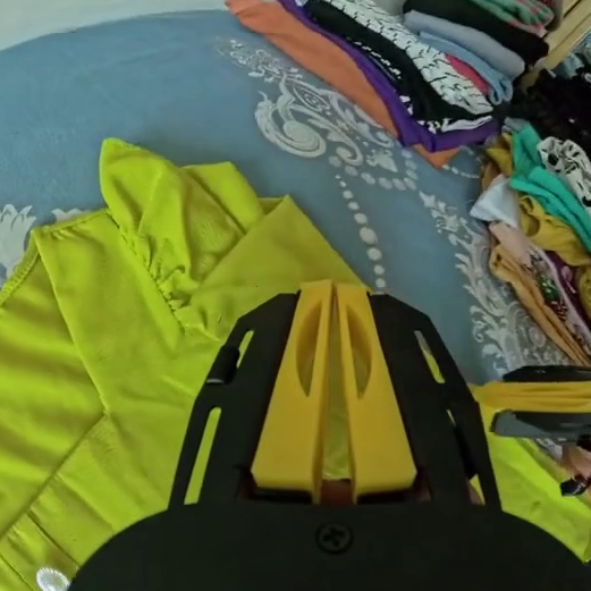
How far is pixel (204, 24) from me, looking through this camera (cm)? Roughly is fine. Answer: 45 centimeters
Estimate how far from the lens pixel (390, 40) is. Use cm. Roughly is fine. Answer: 41 centimeters
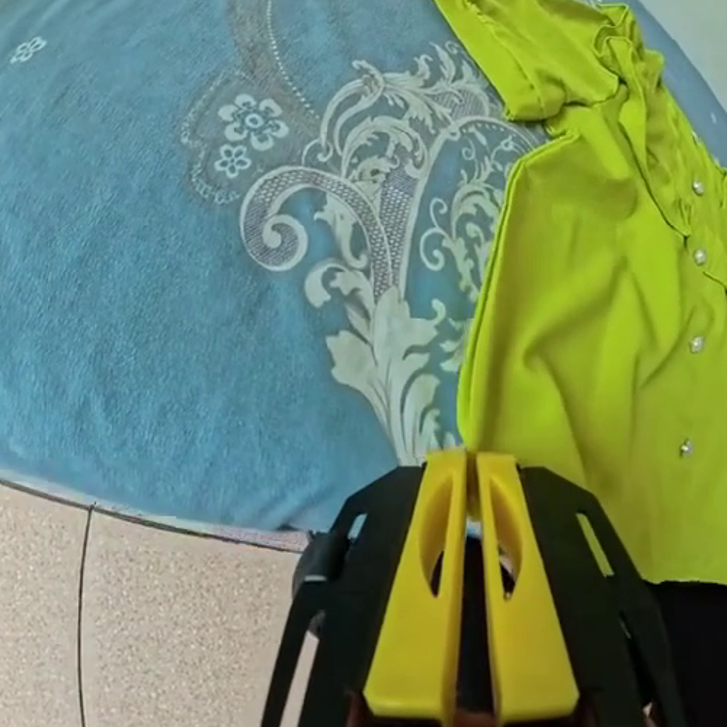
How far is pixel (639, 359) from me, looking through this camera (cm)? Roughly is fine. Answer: 36 centimeters
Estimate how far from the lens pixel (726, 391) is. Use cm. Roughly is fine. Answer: 46 centimeters
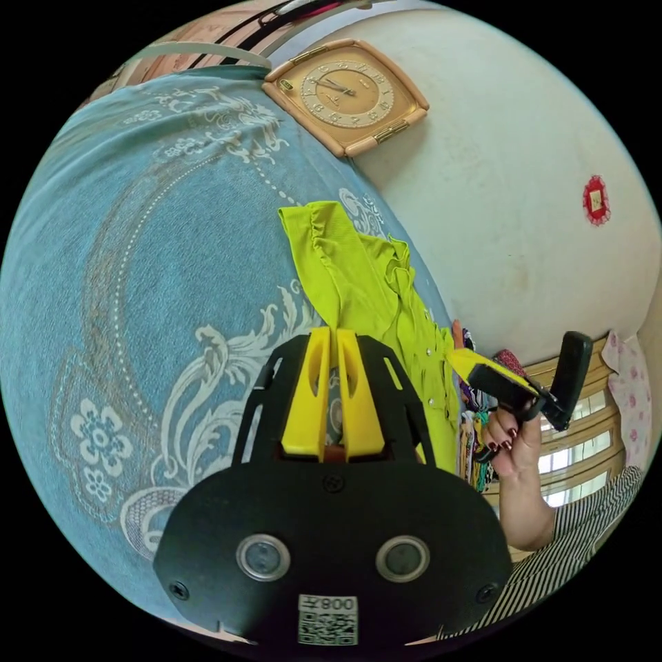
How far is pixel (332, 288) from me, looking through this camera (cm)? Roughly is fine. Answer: 25 centimeters
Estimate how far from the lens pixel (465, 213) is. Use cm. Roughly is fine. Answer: 64 centimeters
